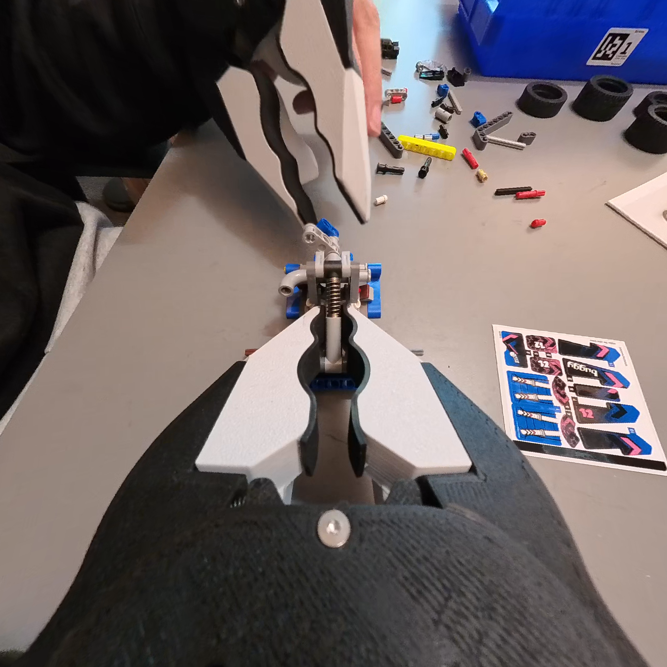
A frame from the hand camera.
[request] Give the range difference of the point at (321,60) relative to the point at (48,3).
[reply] Something like -0.069 meters.
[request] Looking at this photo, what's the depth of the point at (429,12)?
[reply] It's 0.408 meters away.
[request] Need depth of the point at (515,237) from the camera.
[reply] Maybe 0.221 meters.
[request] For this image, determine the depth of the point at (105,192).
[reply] The camera is 1.131 meters from the point at (105,192).
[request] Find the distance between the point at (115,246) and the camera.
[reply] Roughly 0.206 meters from the viewpoint.
